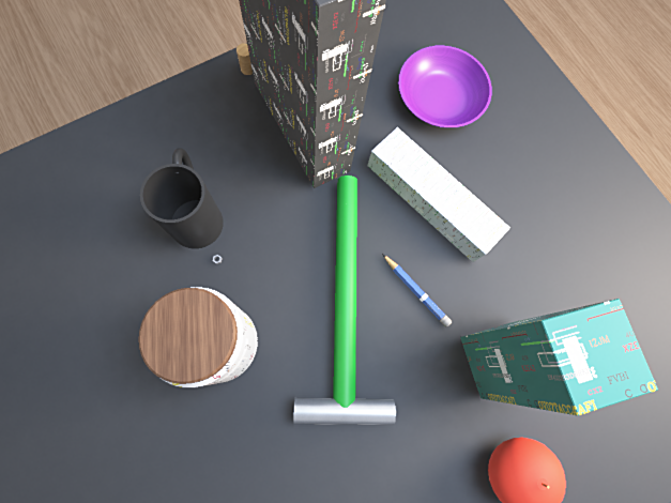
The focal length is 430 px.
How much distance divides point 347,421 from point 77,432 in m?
0.293

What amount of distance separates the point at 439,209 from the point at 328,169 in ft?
0.466

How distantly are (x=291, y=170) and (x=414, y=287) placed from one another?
0.713 feet

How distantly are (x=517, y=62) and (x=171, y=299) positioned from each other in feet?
1.882

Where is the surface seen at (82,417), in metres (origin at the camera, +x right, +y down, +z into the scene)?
(-0.277, 0.182, 0.474)

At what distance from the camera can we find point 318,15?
0.937 ft

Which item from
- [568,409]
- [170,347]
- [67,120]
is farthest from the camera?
[67,120]

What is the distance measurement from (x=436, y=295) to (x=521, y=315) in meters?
0.108

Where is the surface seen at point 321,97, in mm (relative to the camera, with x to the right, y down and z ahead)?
(-12, -133, 376)

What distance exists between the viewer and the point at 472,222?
51.6cm

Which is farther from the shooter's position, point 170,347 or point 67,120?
point 67,120

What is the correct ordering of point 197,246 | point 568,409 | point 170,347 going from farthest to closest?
point 197,246 > point 170,347 > point 568,409

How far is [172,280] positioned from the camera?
0.519 meters

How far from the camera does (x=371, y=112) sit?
594mm

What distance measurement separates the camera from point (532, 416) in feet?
1.649

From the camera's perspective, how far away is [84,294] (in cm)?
50.9

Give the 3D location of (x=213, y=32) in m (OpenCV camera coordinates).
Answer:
(-0.402, -0.721, 1.432)

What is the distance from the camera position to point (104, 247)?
52.4 cm

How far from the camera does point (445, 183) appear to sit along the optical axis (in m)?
0.527

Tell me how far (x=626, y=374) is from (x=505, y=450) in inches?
6.67

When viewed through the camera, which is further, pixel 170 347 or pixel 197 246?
pixel 197 246

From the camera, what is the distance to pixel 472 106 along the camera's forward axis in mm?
594
